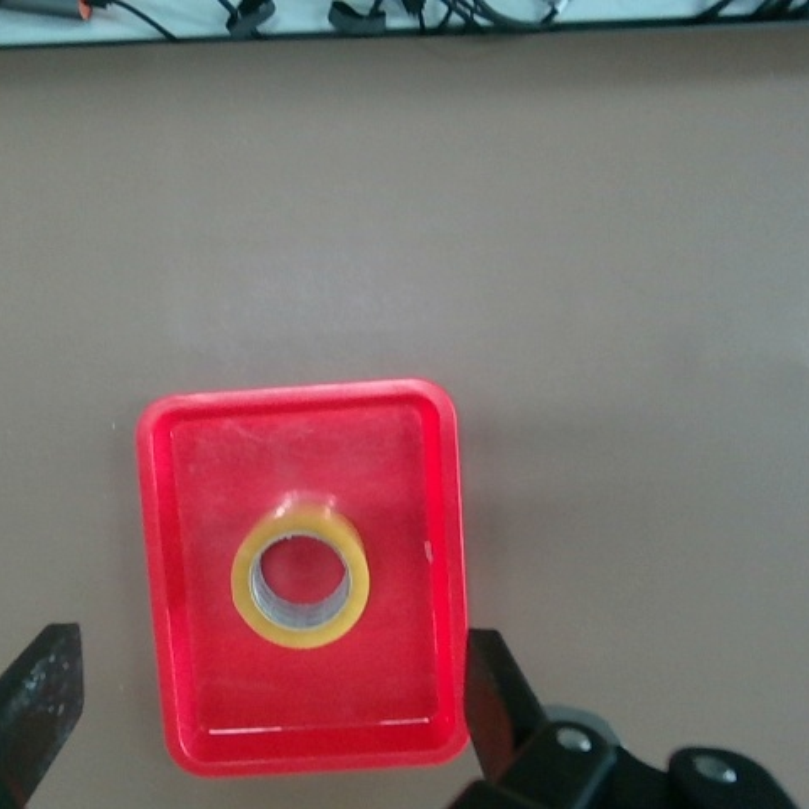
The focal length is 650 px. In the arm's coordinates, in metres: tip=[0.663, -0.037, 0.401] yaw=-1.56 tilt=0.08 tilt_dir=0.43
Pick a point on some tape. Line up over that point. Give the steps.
Tape: at (300, 580)
Going straight down, the gripper lands at: (321, 455)
Gap right in the picture ≈ -0.020 m
Gap up in the picture ≈ -0.112 m
Picture right, in the arm's axes = (cos(yaw), sin(yaw)) = (cos(-1.56), sin(-1.56)) = (0.011, -1.000)
Picture up, in the arm's axes = (-sin(yaw), cos(yaw)) = (1.000, 0.011)
Move = gap right × picture right + gap up × picture up = -0.020 × (0.011, -1.000) + (-0.112) × (1.000, 0.011) = (-0.112, 0.019) m
Goal = tip + move = (0.663, -0.037) + (-0.112, 0.019) = (0.551, -0.018) m
Distance to move = √((-0.112)² + 0.019²) = 0.114 m
Lined up to begin with (within 0.02 m)? 0.114 ≥ 0.02, so no
